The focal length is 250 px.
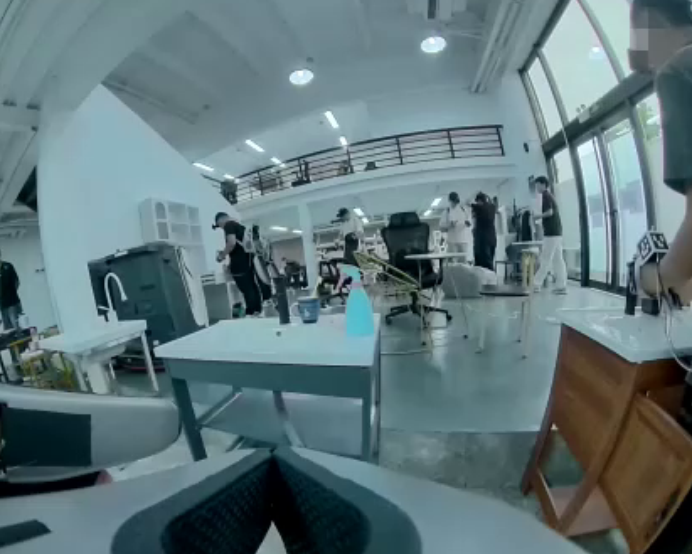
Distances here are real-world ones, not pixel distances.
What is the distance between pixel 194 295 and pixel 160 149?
280.4 cm

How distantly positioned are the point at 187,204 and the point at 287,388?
12.591 ft

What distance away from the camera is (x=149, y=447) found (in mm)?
67

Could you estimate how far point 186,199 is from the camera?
3475 millimetres

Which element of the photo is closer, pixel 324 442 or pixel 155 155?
pixel 324 442

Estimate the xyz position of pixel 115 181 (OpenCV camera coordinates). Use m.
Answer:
(-2.564, -1.274, 2.166)

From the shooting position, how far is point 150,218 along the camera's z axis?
2.611 m

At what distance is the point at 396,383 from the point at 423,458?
471mm

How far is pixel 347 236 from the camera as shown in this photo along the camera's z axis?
13.420 feet

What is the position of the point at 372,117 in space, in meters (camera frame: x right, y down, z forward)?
(0.715, -3.504, 5.434)

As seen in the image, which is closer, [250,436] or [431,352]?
[250,436]

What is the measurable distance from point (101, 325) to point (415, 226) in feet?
9.481

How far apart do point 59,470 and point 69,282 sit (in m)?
2.186

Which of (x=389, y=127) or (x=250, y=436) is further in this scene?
(x=389, y=127)

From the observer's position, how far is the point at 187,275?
194.4cm

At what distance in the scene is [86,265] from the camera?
4.280ft

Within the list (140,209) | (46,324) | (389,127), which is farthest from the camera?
(389,127)

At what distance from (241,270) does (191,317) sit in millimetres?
1371

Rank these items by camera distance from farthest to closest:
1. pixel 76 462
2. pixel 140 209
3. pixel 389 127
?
pixel 389 127
pixel 140 209
pixel 76 462

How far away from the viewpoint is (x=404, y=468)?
0.896 m

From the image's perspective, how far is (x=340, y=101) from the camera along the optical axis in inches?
196.47

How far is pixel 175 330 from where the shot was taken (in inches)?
63.99

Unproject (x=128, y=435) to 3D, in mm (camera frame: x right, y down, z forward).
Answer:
(-80, 59, 61)
